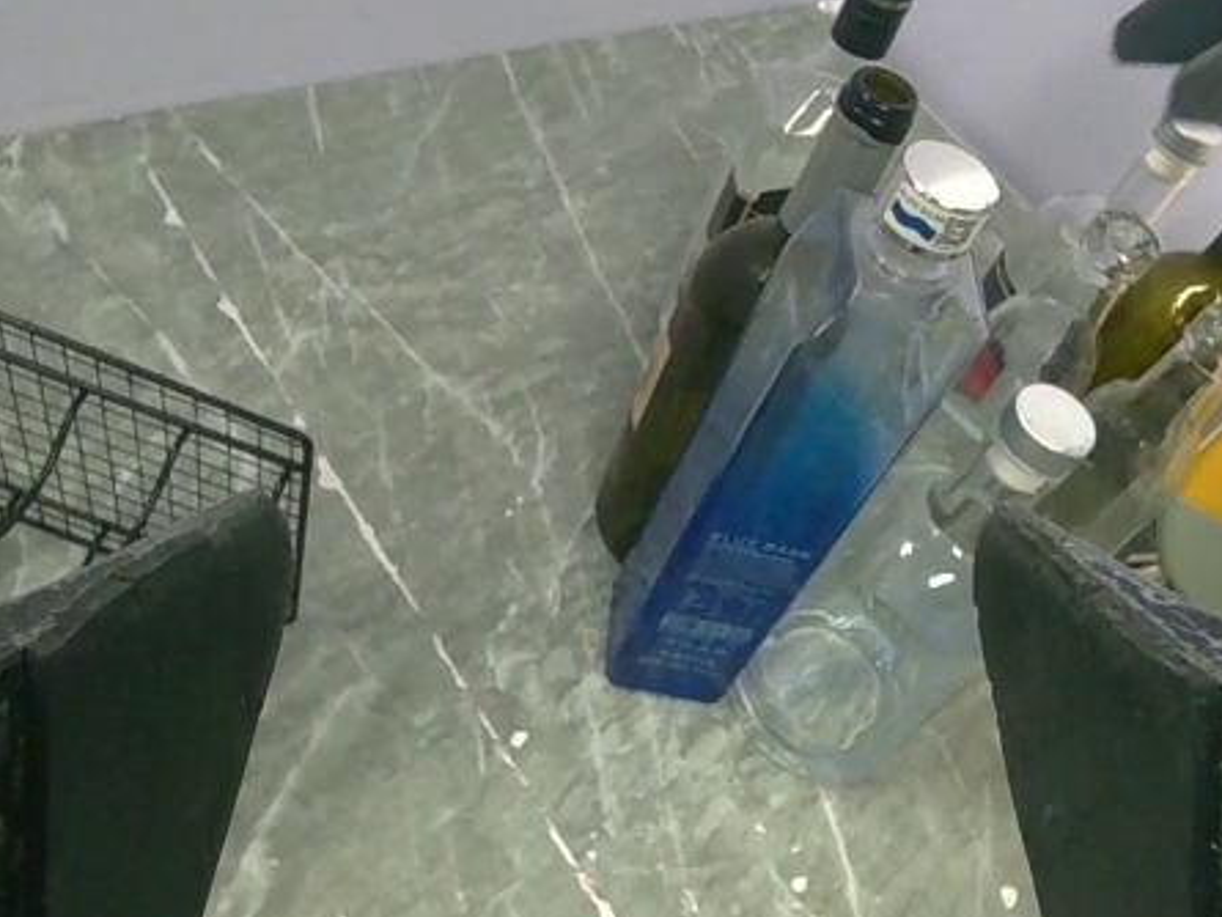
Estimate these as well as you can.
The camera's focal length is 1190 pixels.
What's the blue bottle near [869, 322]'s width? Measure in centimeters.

6.8 cm

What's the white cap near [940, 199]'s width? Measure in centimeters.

3.1 cm

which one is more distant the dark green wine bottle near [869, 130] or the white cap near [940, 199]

The dark green wine bottle

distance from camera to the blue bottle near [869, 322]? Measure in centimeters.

40.0 cm

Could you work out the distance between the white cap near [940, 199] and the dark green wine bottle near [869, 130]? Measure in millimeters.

75 mm

